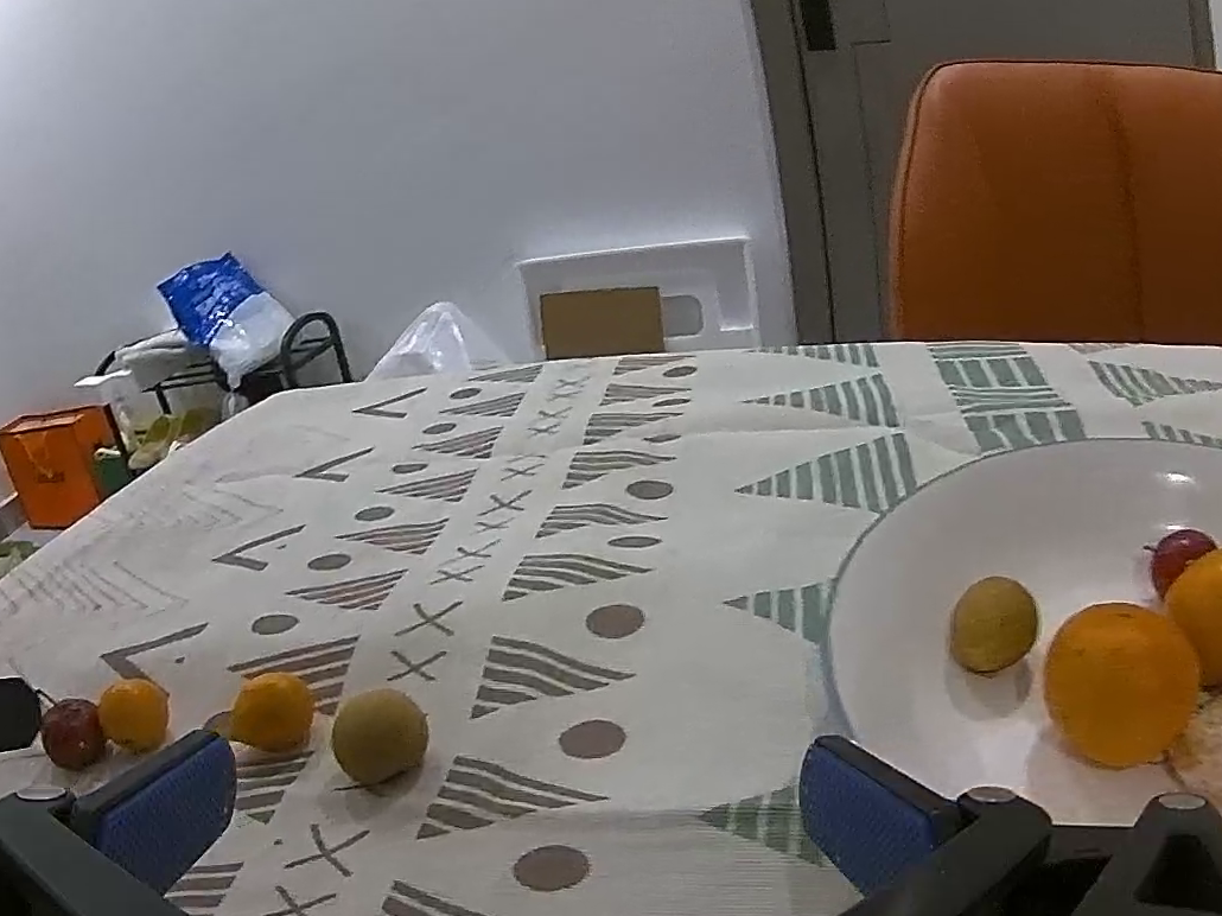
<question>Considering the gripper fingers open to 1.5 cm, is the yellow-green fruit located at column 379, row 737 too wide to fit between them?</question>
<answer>Yes.</answer>
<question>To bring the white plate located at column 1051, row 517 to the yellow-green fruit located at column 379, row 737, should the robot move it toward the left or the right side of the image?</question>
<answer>Left.</answer>
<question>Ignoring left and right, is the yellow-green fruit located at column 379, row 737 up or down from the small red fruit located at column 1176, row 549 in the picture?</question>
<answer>Down.</answer>
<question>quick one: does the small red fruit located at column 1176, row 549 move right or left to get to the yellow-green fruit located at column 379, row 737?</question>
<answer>Left.</answer>
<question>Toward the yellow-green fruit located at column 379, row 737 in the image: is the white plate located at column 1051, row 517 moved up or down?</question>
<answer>Down.</answer>
